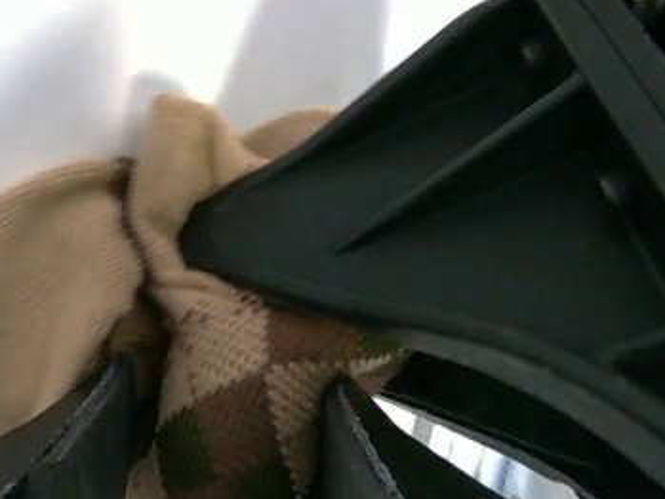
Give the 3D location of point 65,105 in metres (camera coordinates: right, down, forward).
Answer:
(-0.049, -0.026, 0.134)

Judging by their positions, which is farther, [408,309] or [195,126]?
[195,126]

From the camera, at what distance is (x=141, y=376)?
14.3 cm

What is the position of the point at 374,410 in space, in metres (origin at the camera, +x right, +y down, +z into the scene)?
(0.006, 0.025, 0.116)

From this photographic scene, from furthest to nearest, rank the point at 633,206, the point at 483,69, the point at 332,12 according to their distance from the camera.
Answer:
the point at 332,12 > the point at 483,69 > the point at 633,206

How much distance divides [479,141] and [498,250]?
22mm

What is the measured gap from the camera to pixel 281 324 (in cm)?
12.9

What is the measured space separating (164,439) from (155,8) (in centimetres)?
8.2

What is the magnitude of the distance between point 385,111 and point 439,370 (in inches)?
2.08

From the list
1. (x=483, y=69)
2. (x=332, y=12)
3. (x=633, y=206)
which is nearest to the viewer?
(x=633, y=206)

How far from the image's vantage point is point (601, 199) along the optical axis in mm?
121

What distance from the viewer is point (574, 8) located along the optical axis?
4.80 inches

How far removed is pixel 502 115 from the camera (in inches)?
5.31

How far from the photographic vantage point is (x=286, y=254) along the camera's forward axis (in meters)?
0.132

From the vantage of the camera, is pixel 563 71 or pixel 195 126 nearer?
pixel 563 71

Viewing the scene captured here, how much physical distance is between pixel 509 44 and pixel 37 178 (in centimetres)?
8.6

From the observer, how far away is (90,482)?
0.103 meters

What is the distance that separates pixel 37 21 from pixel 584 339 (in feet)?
0.338

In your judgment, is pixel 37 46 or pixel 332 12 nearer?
pixel 37 46

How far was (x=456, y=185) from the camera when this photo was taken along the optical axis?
0.125 meters

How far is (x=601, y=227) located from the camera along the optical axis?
11.9 centimetres

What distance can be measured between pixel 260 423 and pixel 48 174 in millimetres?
59

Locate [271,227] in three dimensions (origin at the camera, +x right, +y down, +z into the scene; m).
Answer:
(-0.011, -0.004, 0.136)
